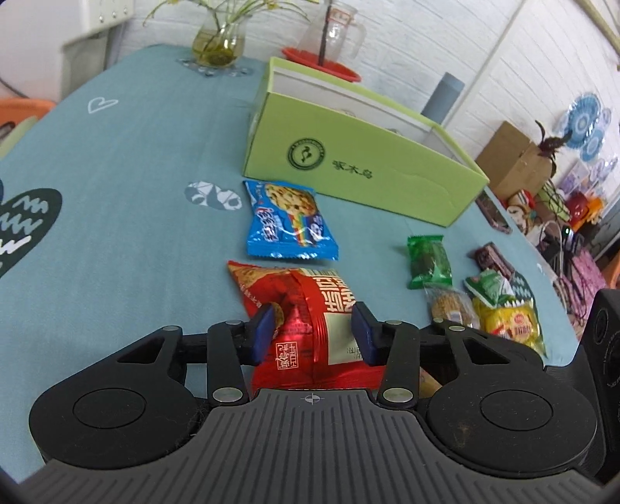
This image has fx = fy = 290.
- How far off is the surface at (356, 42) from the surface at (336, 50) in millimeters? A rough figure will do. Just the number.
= 50
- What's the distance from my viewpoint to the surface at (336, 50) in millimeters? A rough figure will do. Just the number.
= 546
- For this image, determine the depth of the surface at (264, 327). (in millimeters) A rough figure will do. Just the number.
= 115
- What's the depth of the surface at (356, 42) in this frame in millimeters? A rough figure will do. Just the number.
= 526
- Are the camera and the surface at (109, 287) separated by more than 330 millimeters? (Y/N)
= N
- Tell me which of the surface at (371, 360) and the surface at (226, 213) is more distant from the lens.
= surface at (226, 213)
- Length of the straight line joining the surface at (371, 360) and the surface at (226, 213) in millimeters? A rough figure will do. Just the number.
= 175
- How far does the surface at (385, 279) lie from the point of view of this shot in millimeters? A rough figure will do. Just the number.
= 254
